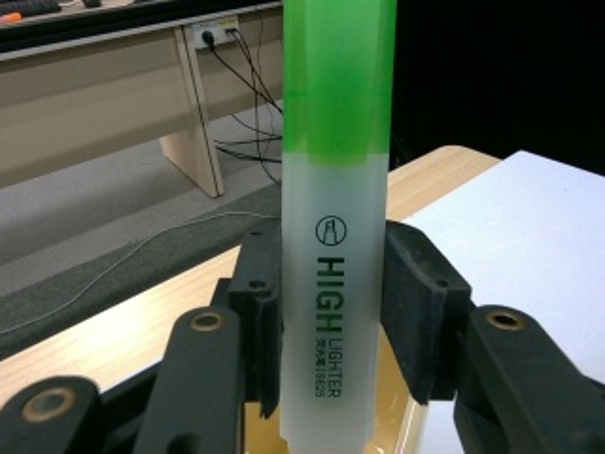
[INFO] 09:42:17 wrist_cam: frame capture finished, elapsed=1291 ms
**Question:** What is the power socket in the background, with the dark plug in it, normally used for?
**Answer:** It is used to supply electricity to devices that are plugged into it.

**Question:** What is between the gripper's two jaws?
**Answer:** A green and white highlighter

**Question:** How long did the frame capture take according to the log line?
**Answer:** The log says the frame capture took 1291 ms.

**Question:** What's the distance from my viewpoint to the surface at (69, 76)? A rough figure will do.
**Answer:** The distance from the camera to the surface at (69, 76) is 1.2 m.

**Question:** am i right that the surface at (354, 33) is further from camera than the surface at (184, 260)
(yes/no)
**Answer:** no

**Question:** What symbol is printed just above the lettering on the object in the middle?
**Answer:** There is a small dark circle with a simple pen-tip-like icon inside it.

